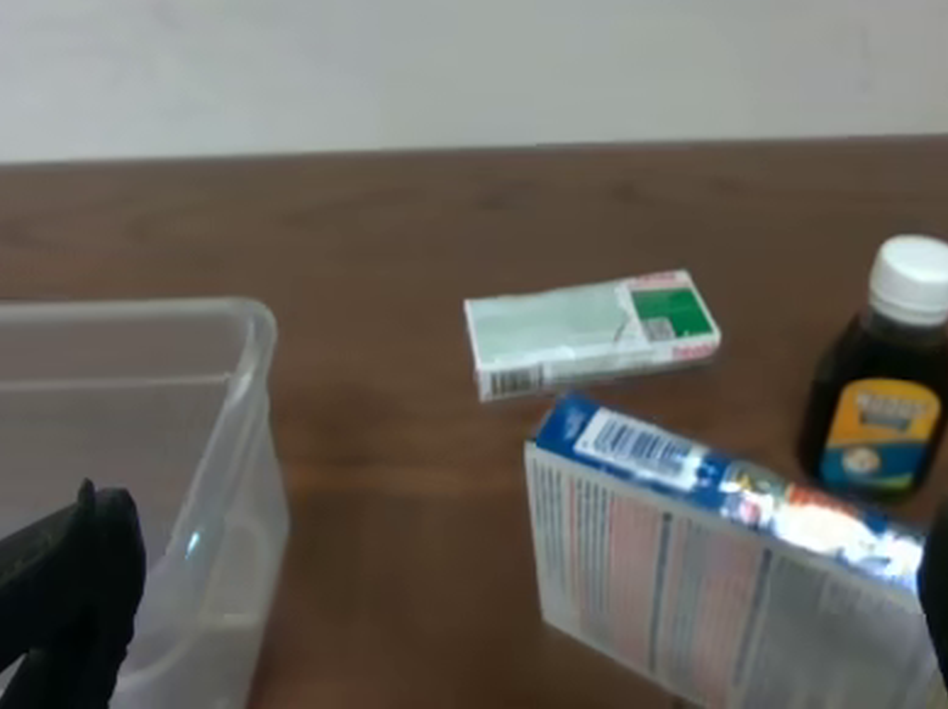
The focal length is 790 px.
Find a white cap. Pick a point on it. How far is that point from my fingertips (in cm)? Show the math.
Where the fingertips would meet: pixel (527, 560), depth ≈ 9.5 cm
White cap: pixel (917, 269), depth ≈ 27.4 cm
Ahead = object depth − fingertip depth = 27.4 − 9.5 = 17.9 cm
Right of the fingertips ≈ 13.5 cm
Down from the fingertips ≈ -3.5 cm
Total distance = √(ahead² + right² + down²) = √(17.9² + 13.5² + (-3.5)²) = 22.7 cm
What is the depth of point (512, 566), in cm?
30.0
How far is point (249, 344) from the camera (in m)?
0.26
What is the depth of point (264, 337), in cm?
26.4
